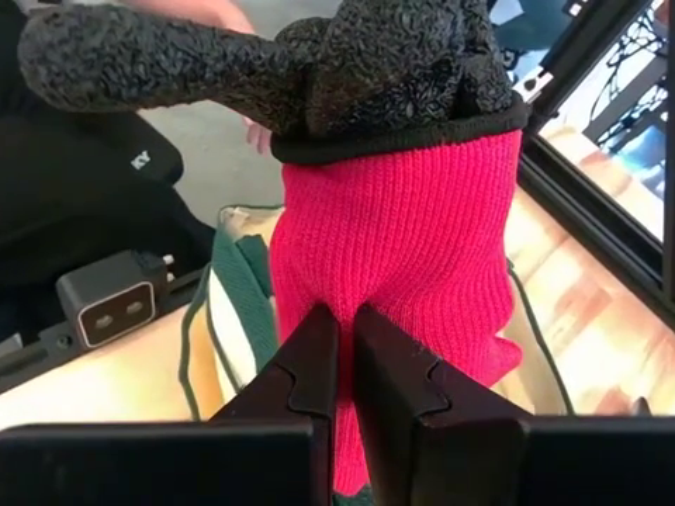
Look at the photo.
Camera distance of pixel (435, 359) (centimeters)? 7.6 cm.
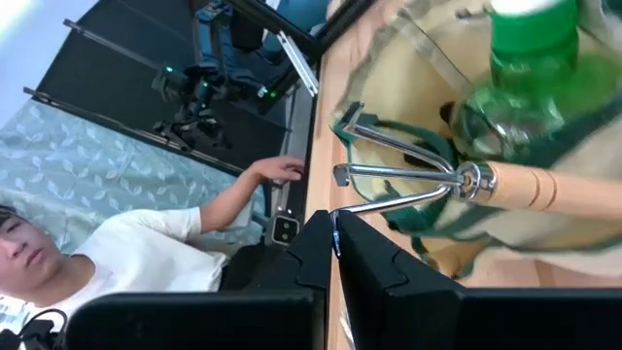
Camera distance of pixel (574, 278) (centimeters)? 20.9 cm.
